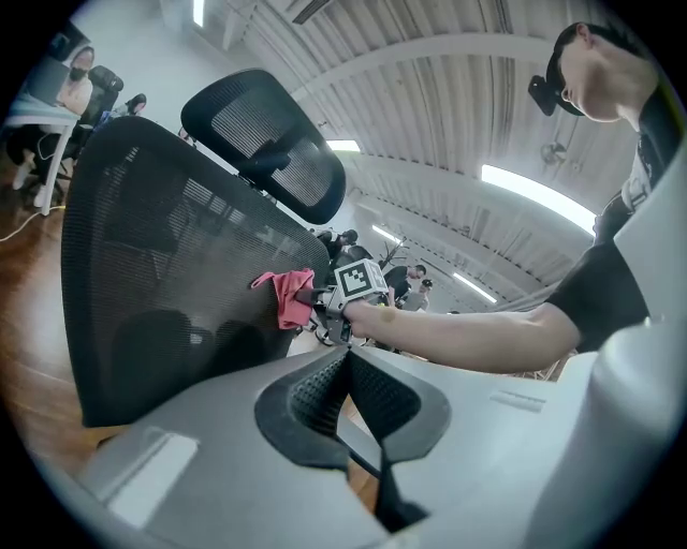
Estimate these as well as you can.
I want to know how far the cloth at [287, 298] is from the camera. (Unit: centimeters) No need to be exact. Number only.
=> 34
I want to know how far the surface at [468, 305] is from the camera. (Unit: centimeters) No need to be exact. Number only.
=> 398
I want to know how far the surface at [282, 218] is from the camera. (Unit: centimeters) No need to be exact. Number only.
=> 31
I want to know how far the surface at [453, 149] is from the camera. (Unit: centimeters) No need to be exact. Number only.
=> 154
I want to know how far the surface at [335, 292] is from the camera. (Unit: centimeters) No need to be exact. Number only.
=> 30
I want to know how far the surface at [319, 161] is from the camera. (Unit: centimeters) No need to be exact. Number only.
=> 31
